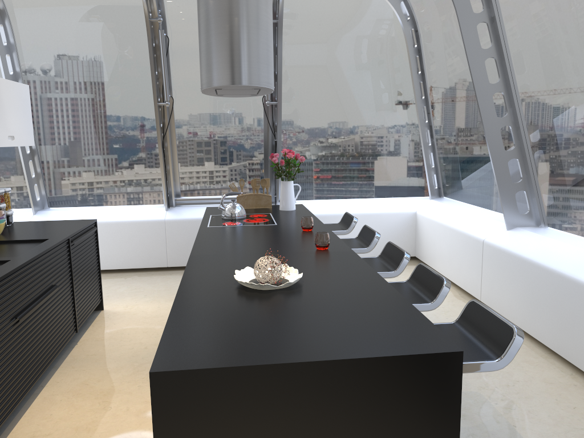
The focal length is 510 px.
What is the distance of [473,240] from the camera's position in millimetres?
4723

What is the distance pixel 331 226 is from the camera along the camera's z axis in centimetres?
465

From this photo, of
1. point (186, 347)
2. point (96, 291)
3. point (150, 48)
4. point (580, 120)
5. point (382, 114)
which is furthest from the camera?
point (382, 114)

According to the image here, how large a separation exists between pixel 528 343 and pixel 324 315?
251cm

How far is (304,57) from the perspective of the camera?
5.85m

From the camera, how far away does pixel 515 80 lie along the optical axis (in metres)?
4.21

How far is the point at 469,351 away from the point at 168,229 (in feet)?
15.0

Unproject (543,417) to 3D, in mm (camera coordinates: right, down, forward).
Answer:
(1394, 1103, 2806)

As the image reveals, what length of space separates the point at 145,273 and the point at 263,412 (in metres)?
4.66

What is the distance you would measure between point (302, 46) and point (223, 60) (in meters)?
2.34

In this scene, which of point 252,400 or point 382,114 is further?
point 382,114

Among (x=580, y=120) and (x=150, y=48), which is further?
(x=150, y=48)

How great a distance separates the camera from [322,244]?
316 centimetres

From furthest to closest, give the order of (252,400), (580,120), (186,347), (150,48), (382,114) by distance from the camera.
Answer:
1. (382,114)
2. (150,48)
3. (580,120)
4. (186,347)
5. (252,400)

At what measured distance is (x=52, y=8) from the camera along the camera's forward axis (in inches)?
208

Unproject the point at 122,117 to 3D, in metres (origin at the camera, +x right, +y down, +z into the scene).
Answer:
(-1.97, -1.19, 5.90)

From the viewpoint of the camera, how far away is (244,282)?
2.36 metres

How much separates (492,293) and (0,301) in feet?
12.2

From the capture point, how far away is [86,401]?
3.06 meters

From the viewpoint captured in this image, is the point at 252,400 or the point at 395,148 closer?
the point at 252,400

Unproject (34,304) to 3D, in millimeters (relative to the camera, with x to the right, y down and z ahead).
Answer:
(-1566, 522, 3075)

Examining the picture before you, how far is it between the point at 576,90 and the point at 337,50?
9.67 ft

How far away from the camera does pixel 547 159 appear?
4.12 m
